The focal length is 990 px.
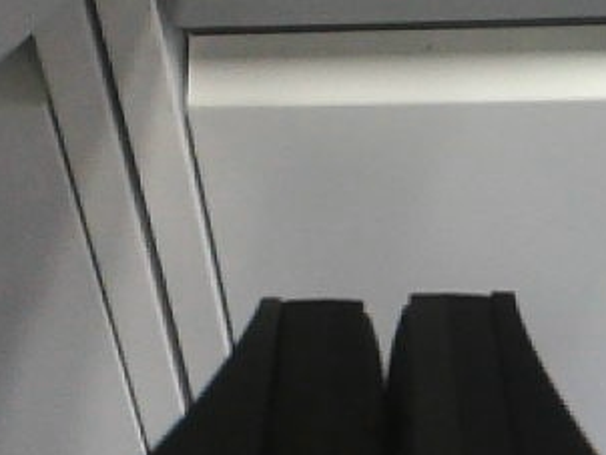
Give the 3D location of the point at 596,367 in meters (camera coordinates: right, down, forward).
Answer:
(0.105, 0.050, 0.355)

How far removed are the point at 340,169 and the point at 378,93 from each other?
30 mm

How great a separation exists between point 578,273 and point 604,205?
0.095 feet

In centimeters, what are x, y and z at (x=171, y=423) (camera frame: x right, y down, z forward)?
(-5.1, 7.6, 40.6)

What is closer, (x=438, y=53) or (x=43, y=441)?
(x=438, y=53)

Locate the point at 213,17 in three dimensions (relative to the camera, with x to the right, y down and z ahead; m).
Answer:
(-0.027, -0.064, 0.298)

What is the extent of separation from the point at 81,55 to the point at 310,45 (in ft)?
0.23

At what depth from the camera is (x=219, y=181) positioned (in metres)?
0.33

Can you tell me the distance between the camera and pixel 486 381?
9.8cm

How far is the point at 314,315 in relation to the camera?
11.1cm

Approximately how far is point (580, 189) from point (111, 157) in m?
0.15

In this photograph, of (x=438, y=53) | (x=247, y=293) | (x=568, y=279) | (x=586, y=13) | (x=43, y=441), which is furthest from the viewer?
(x=43, y=441)

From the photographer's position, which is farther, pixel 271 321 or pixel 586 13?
pixel 586 13

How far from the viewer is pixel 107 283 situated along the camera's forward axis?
369 mm

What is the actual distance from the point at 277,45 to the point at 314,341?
0.22 meters

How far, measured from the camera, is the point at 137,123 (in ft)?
1.06

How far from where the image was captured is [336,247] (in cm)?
34.2

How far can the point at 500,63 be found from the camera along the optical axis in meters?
0.30

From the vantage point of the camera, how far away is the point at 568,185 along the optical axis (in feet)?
1.02

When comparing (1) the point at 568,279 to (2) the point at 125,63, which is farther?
(1) the point at 568,279

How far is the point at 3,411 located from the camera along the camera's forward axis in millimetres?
420

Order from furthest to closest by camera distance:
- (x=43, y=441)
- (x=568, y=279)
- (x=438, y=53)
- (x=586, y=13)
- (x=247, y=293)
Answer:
(x=43, y=441) > (x=247, y=293) > (x=568, y=279) > (x=438, y=53) > (x=586, y=13)
